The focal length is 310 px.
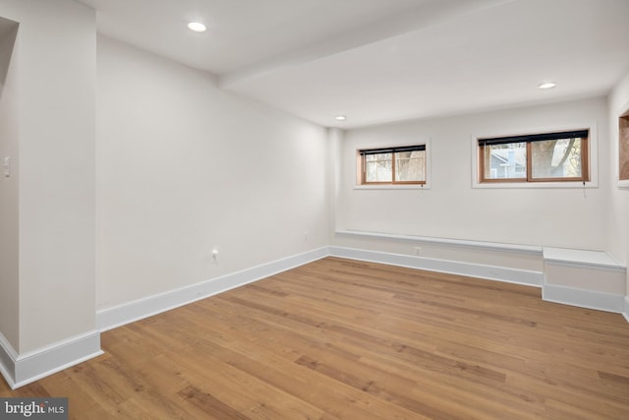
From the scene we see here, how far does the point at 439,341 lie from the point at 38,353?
9.13ft

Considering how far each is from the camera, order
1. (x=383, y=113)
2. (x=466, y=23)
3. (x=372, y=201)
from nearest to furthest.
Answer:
(x=466, y=23) < (x=383, y=113) < (x=372, y=201)

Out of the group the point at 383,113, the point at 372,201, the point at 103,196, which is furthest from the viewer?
the point at 372,201

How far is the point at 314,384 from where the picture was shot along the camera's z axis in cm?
188

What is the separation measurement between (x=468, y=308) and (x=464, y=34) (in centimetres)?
249

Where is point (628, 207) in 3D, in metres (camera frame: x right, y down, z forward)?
(2.92, -0.03, 2.86)

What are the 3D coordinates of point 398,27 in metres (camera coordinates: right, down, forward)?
(0.63, -1.37, 2.30)

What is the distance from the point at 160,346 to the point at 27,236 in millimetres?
1151

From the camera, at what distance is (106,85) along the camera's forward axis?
8.45 feet

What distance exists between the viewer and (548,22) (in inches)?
83.7

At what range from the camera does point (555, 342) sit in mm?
2420

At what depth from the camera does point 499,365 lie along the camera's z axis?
6.88 feet

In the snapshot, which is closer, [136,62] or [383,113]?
[136,62]

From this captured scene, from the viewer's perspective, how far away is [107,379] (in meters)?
1.92

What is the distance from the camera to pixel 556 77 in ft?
10.2

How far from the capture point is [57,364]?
2.03 meters

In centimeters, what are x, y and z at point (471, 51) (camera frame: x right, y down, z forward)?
(131, -132, 256)

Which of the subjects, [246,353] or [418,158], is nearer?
[246,353]

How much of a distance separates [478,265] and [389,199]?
169cm

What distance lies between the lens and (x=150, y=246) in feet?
9.58

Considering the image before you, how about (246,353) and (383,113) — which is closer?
(246,353)

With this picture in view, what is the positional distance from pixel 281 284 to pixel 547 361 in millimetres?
2705

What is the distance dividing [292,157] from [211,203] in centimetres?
167
